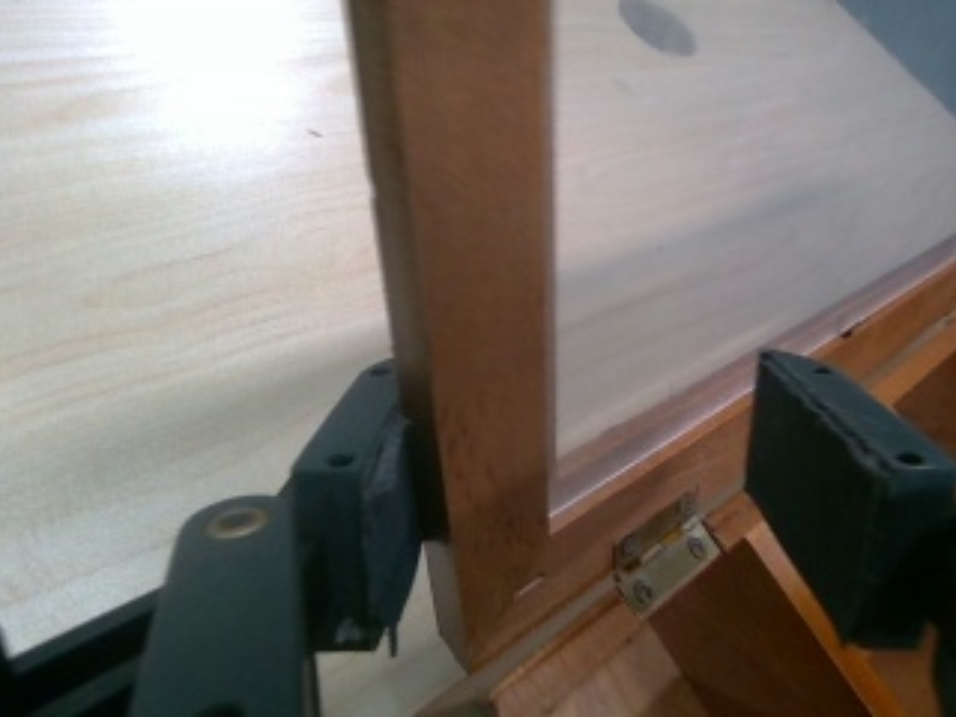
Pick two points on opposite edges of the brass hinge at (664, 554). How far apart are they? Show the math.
Actual span ≈ 1.1 cm
Edge pixels: (644, 526), (685, 585)
Span in pixels = √((685 - 644)² + (585 - 526)²) = 72 px
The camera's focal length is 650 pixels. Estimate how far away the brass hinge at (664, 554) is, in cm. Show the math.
Distance = focal length × actual span / span in pixels = 650 × 1.1 / 72 = 9.9 cm
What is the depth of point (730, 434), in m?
0.120
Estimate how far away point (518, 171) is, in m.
0.069
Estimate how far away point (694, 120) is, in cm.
8.9
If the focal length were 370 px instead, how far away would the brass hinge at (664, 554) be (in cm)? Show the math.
Distance = focal length × actual span / span in pixels = 370 × 1.1 / 72 = 5.7 cm
